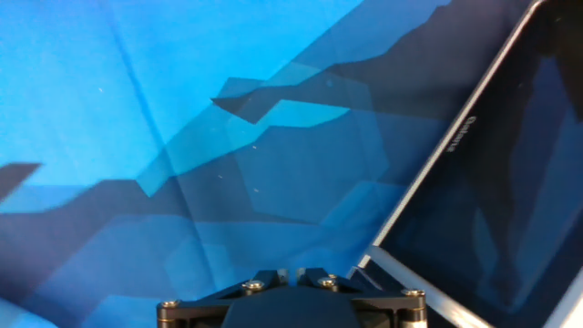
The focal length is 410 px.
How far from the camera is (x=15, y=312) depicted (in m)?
0.388

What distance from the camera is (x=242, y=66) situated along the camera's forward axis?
0.433 meters

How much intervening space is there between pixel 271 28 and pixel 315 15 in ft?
0.165

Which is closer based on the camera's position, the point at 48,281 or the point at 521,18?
the point at 48,281

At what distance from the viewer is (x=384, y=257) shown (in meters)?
0.380

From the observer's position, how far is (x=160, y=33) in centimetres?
41.0

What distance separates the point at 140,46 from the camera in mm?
408

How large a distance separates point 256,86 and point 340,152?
4.74 inches

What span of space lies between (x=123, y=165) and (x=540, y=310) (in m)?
0.377

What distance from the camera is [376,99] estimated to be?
1.550ft

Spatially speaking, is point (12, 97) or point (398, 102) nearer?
point (12, 97)

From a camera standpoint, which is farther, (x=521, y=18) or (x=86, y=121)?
(x=521, y=18)

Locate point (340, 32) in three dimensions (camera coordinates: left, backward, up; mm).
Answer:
(-50, -453, 151)

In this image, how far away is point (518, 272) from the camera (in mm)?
293

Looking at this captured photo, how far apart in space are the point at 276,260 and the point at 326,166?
12.1cm

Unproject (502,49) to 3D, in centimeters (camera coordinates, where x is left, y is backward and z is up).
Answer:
(-23.2, -46.3, 13.5)

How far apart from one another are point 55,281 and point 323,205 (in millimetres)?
291

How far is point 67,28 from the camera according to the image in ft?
1.282

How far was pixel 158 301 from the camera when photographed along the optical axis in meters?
0.445

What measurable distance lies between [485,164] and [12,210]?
0.456 meters

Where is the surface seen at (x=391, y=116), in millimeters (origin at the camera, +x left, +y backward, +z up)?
(-112, -479, 62)
